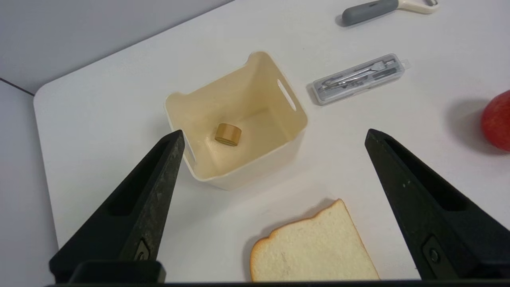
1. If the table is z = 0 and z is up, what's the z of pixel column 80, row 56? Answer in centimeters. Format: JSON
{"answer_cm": 1.8}
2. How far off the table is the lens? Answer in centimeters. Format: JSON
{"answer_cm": 34.0}
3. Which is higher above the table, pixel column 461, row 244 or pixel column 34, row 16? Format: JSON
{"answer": "pixel column 461, row 244"}
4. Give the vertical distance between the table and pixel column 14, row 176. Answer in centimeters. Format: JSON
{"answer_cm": 4.1}
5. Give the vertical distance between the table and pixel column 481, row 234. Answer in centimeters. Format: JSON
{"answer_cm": 26.3}
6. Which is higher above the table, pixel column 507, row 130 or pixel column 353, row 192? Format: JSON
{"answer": "pixel column 507, row 130"}
